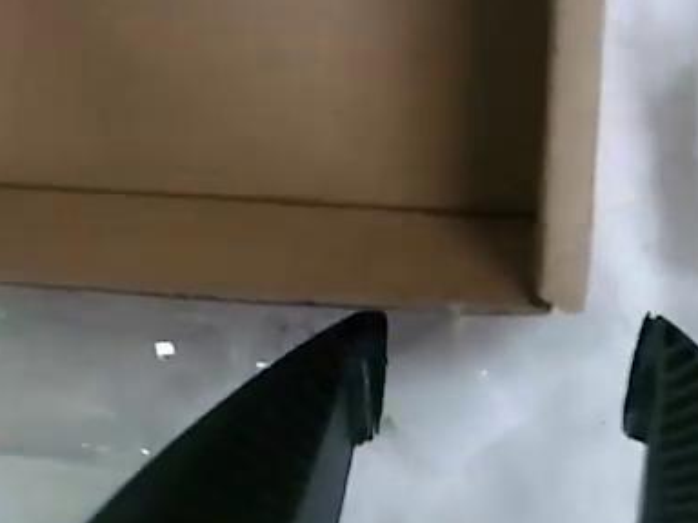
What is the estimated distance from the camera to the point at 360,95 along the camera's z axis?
0.168 m

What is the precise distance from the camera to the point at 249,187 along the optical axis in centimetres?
17.8

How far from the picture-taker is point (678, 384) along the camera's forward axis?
113mm

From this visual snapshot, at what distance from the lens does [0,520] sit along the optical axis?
8.25 inches

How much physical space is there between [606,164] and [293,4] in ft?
0.231

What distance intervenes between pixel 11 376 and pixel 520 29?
139 millimetres

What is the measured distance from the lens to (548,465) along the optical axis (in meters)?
0.167

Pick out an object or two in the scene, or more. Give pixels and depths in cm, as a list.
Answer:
- cardboard box (213, 242): 15.4 cm

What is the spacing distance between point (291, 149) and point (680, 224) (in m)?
0.080

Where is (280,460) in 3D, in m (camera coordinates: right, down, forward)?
(-0.008, 0.025, 0.106)

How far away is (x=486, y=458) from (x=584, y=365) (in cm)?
2.9

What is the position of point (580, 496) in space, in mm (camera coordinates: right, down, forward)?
(48, 49, 166)

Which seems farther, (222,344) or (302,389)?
(222,344)

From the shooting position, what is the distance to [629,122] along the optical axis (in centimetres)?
15.0

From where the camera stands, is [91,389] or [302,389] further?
[91,389]

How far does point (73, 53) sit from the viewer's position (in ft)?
0.600

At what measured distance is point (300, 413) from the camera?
0.116 m
